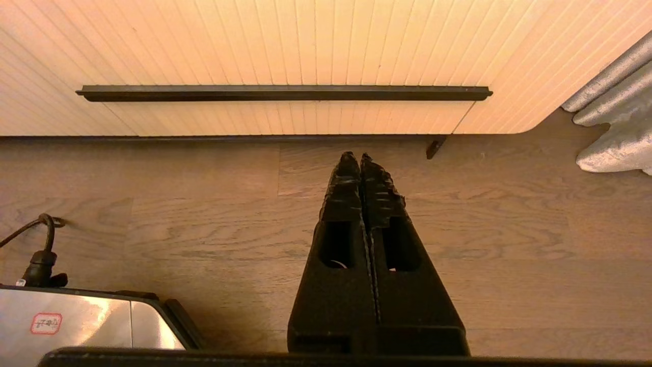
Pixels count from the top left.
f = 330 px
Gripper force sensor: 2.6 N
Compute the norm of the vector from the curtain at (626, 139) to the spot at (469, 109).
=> ~35.8 centimeters
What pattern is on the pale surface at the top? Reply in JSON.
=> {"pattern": "parallel lines"}
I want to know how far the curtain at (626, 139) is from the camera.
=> ~62.4 centimeters
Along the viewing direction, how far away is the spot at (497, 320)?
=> ~59.9 centimeters
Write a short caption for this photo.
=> A black gripper reaches out above a wooden floor.
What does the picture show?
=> A black robot gripper points over a wood floor toward a pale, ribbed surface with a long dark bar, with silvery fabric at the right and a metallic device with a cable at the lower left.
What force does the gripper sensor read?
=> The gripper force sensor reads 2.6 N.
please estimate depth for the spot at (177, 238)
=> ~66.5 centimeters
